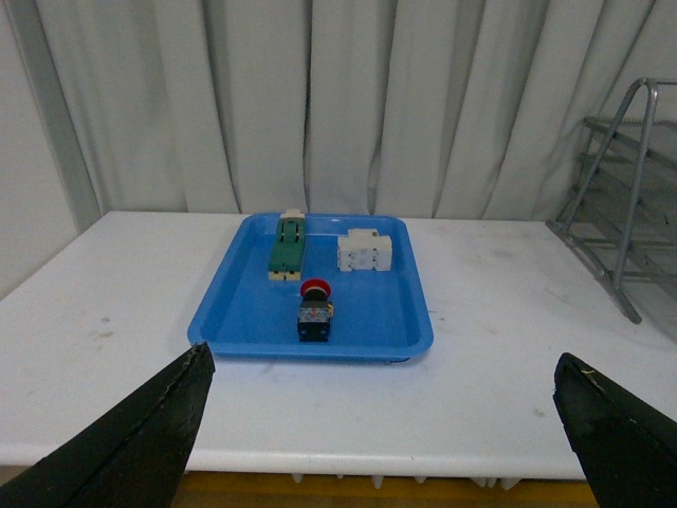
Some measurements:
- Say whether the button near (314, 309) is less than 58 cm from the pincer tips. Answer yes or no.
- yes
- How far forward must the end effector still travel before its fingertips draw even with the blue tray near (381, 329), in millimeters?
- About 319 mm.
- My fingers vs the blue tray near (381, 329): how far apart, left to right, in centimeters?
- It's 4 cm right.
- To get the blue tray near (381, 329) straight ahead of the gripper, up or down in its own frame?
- Shift down.
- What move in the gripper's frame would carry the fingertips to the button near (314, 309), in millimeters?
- You'd move 35 mm left, 218 mm down and 309 mm forward.
